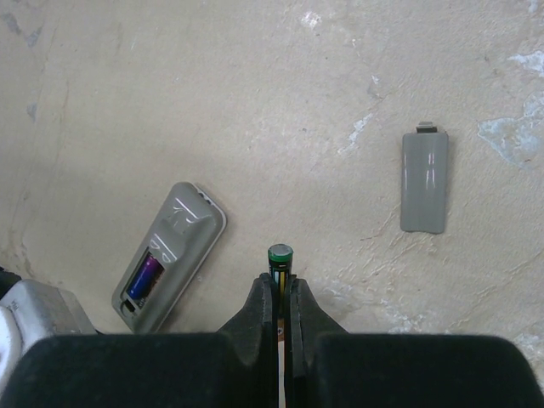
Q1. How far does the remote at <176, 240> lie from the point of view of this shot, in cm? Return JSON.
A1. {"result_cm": 26.8}

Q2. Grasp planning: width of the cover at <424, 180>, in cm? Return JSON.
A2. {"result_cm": 2.4}

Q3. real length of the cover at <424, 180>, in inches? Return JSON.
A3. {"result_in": 2.4}

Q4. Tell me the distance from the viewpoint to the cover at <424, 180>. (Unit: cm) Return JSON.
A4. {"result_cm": 20.4}

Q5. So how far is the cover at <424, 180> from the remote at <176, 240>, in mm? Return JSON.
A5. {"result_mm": 173}

